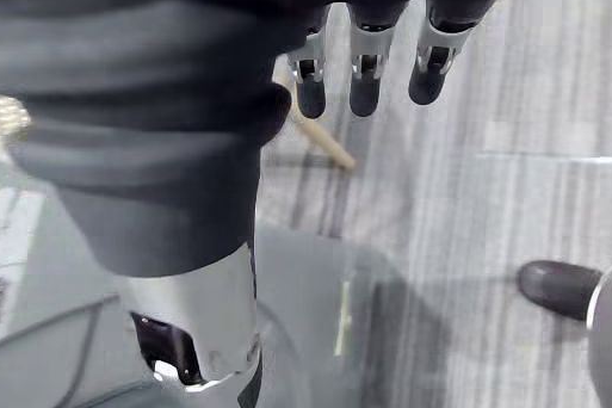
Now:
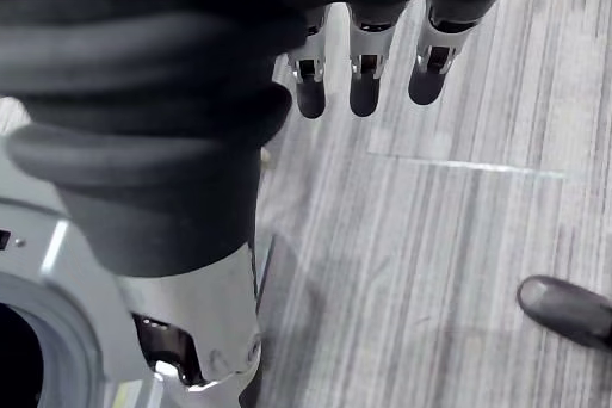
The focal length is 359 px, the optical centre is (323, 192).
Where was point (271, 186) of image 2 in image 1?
[360, 197]
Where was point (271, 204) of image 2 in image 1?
[362, 217]
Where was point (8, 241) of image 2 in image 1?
hidden
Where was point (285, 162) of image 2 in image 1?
[374, 168]
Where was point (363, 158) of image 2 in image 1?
[477, 158]
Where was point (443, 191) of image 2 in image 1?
[592, 194]
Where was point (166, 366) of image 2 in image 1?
on the gripper
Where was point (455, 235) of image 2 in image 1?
out of view
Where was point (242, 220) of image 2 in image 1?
on the gripper
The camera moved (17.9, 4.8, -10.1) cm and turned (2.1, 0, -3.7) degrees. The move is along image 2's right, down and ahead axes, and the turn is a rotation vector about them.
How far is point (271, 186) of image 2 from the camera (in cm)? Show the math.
In image 1: (360, 197)
Lens distortion: small
With the camera's turn undone = (360, 197) rotated by (-2.1, 0, 3.7) degrees = (359, 213)
Parallax in x = 359 − 271 = 88 px
Pixels from centre = 359 − 323 = 36 px
Depth = (focal length × move right − pixels from centre × move ahead) / parallax = (359 × 17.9 − 36 × (-10.1)) / 88 = (6426.1 − (-363.6)) / 88 = 6789.7 / 88 = 77.2 cm
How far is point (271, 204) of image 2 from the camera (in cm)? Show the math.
In image 1: (362, 217)
Lens distortion: small
With the camera's turn undone = (362, 217) rotated by (-2.1, 0, 3.7) degrees = (360, 233)
Parallax in x = 360 − 271 = 89 px
Pixels from centre = 360 − 323 = 37 px
Depth = (focal length × move right − pixels from centre × move ahead) / parallax = (359 × 17.9 − 37 × (-10.1)) / 89 = (6426.1 − (-373.7)) / 89 = 6799.8 / 89 = 76.4 cm
